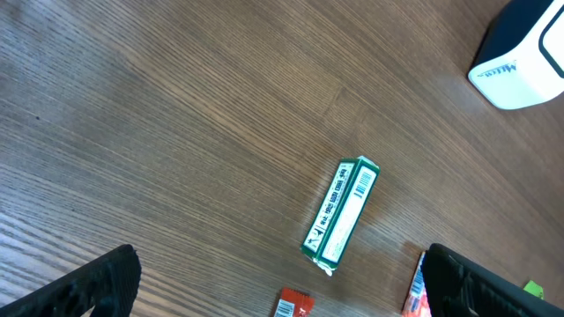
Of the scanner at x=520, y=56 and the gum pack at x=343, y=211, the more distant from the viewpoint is the scanner.
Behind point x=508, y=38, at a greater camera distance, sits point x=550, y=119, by 107 mm.
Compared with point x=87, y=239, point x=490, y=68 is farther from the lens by 116 mm.
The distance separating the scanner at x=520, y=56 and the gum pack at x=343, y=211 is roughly 252 mm.
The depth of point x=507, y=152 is 377 mm.
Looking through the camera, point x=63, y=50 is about 193 mm away.
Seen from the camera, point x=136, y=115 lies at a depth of 210 mm.
